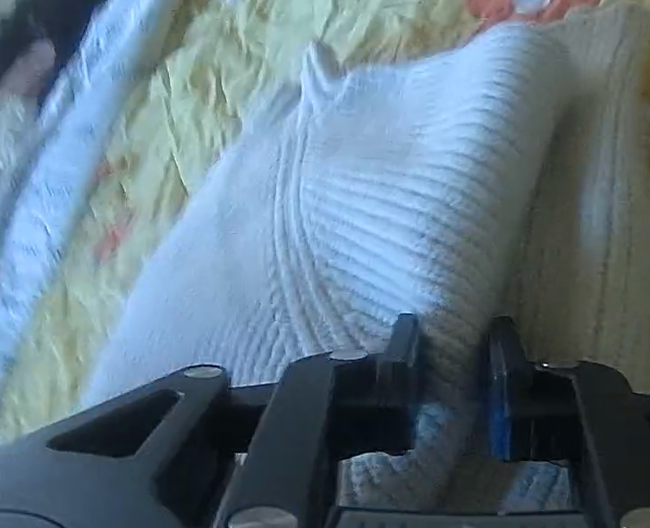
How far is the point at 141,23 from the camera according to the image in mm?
687

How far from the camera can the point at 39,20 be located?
3.488ft

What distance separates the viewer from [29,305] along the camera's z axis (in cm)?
68.6

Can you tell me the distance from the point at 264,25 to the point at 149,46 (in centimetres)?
21.9

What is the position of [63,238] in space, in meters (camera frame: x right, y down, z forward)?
(-0.283, -0.020, 0.676)

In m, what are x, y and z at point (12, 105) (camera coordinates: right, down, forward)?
(-0.487, -0.219, 0.918)

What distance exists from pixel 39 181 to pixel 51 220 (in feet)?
0.18

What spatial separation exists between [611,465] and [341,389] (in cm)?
4.1

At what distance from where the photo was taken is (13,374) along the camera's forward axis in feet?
2.15

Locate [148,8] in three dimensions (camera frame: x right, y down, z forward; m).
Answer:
(-0.206, -0.275, 0.688)

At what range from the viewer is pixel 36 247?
69.6 centimetres

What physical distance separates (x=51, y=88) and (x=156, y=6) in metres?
0.44

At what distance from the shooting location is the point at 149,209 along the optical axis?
533 millimetres

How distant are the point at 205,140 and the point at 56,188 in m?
0.28

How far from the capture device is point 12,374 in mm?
661

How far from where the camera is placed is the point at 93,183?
2.208ft

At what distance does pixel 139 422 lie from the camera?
0.09m
